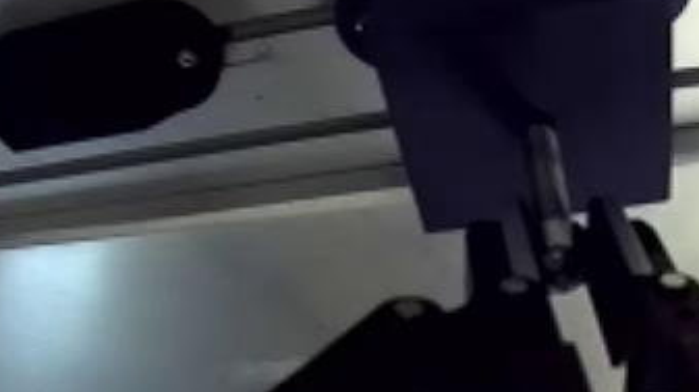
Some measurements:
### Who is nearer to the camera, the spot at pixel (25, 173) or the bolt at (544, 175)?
bolt at (544, 175)

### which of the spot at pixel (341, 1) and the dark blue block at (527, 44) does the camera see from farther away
spot at pixel (341, 1)

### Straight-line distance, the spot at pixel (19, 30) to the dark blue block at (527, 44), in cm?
19.4

